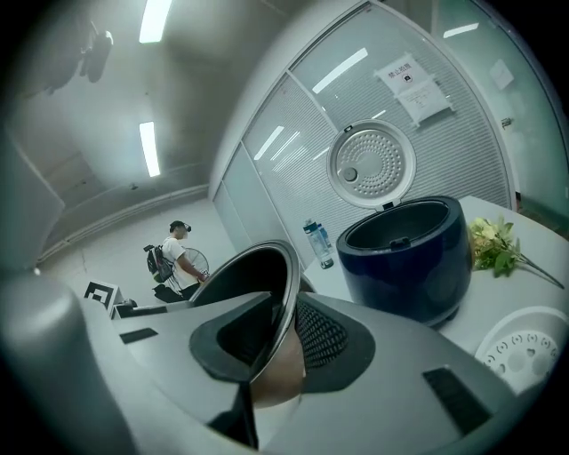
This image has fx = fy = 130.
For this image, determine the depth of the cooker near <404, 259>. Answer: 13.5 centimeters
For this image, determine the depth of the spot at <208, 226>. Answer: 312.2 centimeters
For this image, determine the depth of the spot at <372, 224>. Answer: 33.7 centimeters
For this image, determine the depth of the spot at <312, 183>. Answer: 123.7 centimeters
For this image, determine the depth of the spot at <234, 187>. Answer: 228.0 centimeters
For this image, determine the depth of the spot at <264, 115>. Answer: 128.4 centimeters
